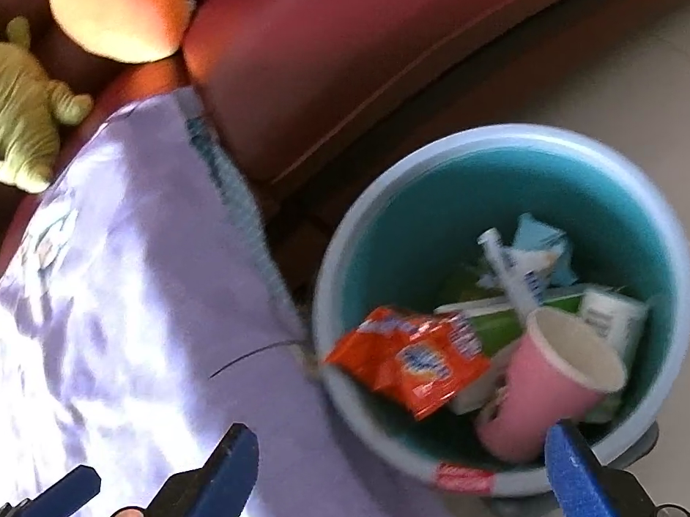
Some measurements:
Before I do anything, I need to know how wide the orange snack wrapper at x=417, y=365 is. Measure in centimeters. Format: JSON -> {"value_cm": 7.5}
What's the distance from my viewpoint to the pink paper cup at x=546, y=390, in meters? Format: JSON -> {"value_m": 0.240}
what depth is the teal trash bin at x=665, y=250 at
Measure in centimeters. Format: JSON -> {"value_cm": 22.6}
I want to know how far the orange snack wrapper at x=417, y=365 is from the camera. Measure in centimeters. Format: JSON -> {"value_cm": 26.1}
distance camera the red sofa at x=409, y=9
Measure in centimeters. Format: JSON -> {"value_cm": 42.2}
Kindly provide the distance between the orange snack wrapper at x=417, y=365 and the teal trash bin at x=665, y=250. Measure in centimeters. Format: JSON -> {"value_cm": 16.1}
